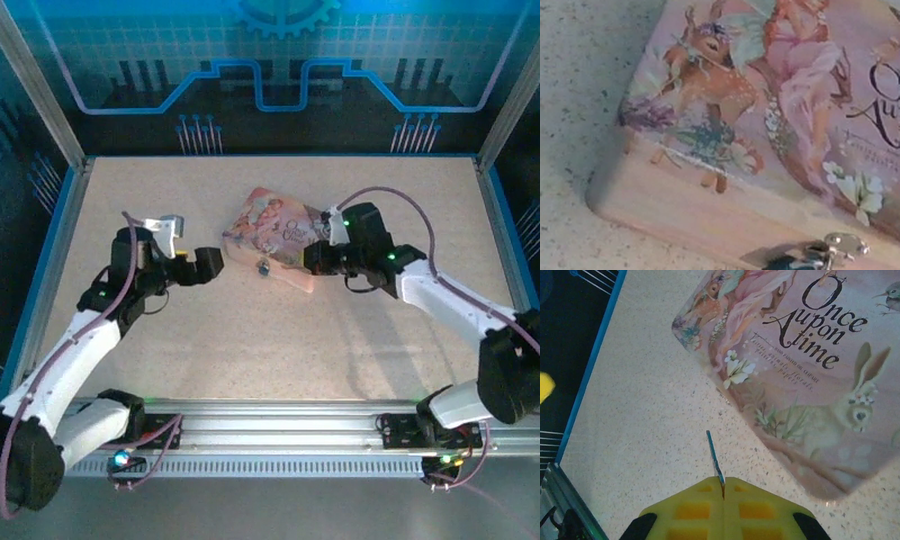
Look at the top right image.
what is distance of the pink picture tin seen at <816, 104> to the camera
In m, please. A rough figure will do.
0.28 m from the camera.

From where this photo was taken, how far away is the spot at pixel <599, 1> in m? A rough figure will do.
Maybe 0.37 m.

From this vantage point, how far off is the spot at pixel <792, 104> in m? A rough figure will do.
I'd estimate 0.27 m.

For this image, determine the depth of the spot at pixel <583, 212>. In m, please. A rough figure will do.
Roughly 0.29 m from the viewpoint.

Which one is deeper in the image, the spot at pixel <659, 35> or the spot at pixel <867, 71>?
The spot at pixel <867, 71>, I'd say.

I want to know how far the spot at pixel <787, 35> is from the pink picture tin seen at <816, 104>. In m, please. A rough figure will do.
It comes to 0.04 m.

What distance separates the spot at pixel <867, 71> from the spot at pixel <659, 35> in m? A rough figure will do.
Around 0.12 m.

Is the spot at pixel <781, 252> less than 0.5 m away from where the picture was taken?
Yes

